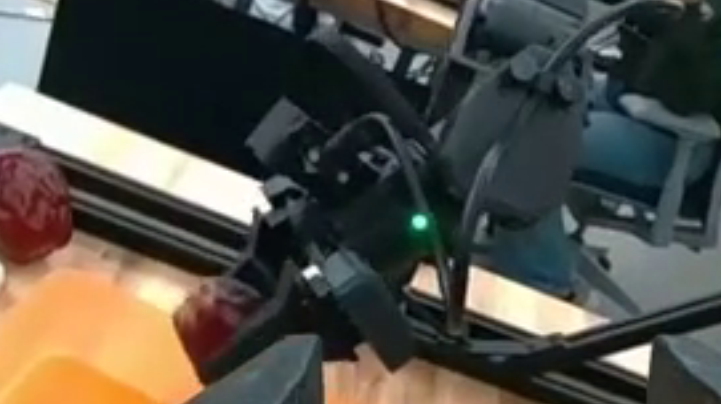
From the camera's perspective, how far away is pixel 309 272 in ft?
1.31

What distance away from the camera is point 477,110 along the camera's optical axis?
388 mm

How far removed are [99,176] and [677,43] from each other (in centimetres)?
161.1

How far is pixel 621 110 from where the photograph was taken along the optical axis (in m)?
2.12

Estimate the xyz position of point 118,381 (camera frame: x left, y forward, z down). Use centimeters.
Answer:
(16.7, 60.6, 12.5)

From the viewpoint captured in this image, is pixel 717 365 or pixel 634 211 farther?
pixel 634 211

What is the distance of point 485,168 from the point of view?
0.39 metres

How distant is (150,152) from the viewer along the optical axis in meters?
0.87

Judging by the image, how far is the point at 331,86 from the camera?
5.472 feet

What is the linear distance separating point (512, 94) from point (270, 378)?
315 millimetres

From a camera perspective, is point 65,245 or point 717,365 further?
point 65,245

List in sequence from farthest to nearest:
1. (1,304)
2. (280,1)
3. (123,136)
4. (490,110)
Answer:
(280,1), (123,136), (1,304), (490,110)

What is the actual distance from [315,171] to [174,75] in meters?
1.36

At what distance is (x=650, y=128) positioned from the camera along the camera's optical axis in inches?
83.03

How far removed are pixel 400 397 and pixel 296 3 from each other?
1146 millimetres

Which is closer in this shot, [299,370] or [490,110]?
[299,370]

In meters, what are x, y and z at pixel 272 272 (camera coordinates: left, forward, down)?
(0.048, 0.487, 0.040)

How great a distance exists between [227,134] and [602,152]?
94.3cm

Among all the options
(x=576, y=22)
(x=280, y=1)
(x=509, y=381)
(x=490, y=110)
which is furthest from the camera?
(x=280, y=1)

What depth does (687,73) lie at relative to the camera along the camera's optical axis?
2028mm

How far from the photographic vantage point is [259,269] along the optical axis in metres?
0.48

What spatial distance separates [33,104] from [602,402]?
61.1 centimetres

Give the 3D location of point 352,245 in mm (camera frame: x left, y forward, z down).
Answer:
(3, 424, 22)
